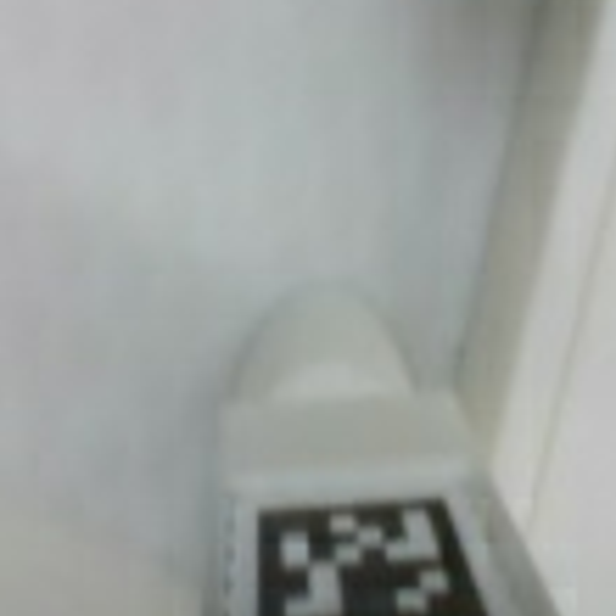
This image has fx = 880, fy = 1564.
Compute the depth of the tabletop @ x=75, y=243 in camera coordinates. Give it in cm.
roughly 14.4 cm

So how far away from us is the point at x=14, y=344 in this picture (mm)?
roughly 146 mm

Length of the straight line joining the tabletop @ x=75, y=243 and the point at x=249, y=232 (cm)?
roughly 2.8 cm

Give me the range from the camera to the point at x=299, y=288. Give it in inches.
roughly 5.8 in

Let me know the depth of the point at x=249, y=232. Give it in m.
roughly 0.145 m

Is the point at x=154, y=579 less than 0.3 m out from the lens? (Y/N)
Y

